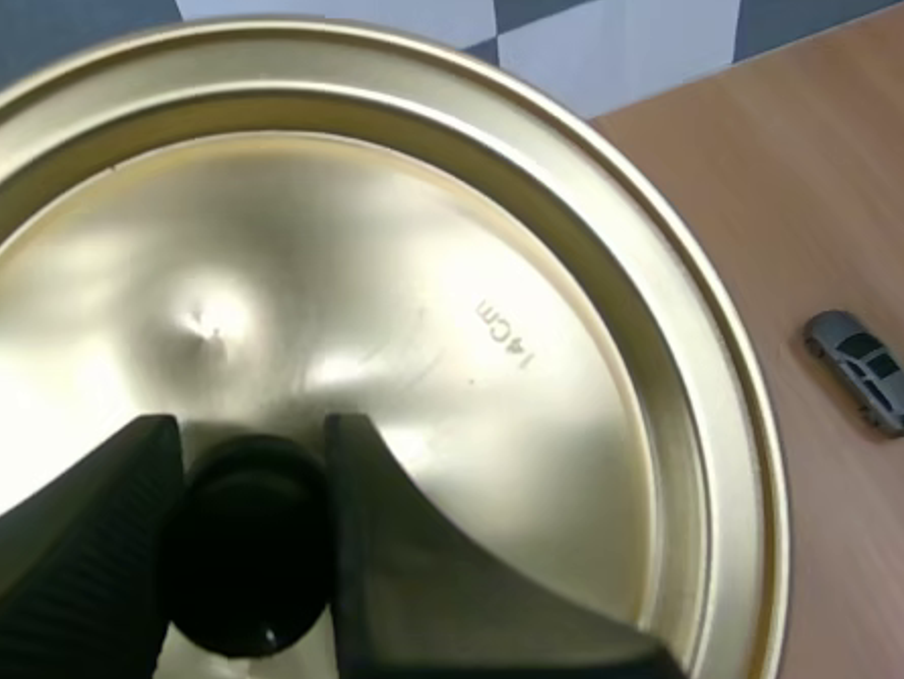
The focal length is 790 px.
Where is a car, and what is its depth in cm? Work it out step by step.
Pixel: (890, 399)
Endpoints: (848, 387), (891, 352)
Size in the image = √((891 - 848)² + (387 - 352)²) = 55 px
Actual size ≈ 2.7 cm
Distance from the camera = focal length × actual size / size in the image = 790 × 2.7 / 55 = 38.8 cm
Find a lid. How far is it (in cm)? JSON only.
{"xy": [250, 224], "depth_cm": 15.0}
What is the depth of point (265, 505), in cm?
11.3
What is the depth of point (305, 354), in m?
0.147
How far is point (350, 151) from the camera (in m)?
0.152
